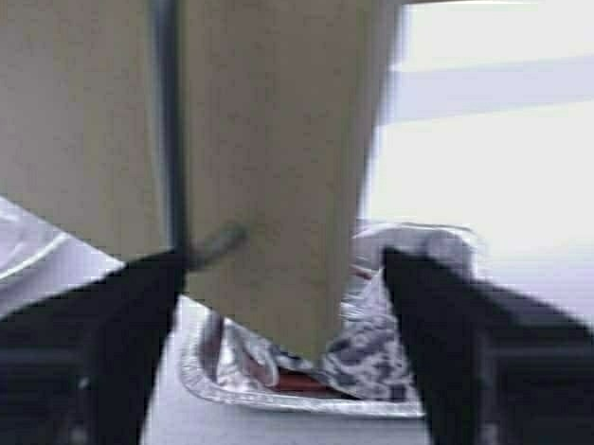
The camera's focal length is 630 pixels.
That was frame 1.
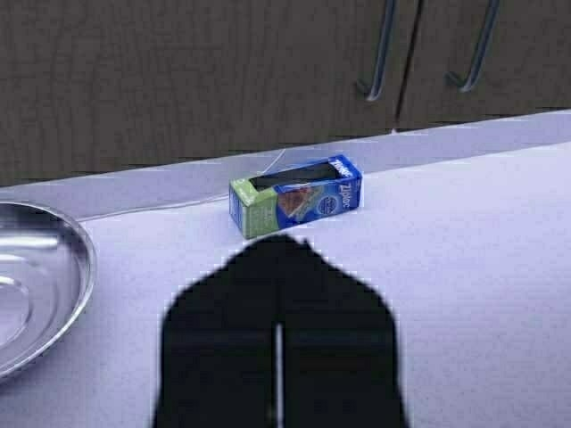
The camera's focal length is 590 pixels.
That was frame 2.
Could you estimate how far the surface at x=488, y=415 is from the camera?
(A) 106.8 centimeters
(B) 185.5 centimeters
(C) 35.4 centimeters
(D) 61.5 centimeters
(D) 61.5 centimeters
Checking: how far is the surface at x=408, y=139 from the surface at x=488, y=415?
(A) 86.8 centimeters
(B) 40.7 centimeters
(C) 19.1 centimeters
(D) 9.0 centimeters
(B) 40.7 centimeters
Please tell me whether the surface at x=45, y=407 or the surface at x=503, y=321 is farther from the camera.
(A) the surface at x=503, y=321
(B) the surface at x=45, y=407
(A) the surface at x=503, y=321
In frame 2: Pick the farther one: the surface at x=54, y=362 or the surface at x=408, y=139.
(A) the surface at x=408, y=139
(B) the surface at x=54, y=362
(A) the surface at x=408, y=139
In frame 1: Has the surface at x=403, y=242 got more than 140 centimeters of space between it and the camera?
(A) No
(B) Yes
(A) No
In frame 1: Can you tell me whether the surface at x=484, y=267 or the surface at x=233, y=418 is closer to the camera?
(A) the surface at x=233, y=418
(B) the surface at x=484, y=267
(A) the surface at x=233, y=418
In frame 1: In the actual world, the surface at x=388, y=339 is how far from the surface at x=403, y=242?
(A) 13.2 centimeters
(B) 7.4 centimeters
(A) 13.2 centimeters
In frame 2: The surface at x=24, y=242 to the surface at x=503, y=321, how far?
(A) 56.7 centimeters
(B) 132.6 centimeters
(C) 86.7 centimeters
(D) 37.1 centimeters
(A) 56.7 centimeters
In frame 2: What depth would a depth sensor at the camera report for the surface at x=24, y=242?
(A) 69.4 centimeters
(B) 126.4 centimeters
(A) 69.4 centimeters
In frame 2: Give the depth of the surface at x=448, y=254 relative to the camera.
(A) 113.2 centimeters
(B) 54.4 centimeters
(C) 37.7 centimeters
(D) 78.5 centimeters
(D) 78.5 centimeters
